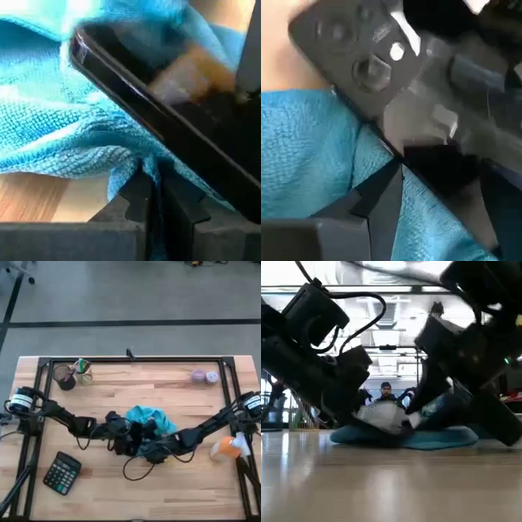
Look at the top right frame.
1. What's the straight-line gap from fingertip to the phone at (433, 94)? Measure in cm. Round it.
4 centimeters
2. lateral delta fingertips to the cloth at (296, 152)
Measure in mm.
left: 65 millimeters
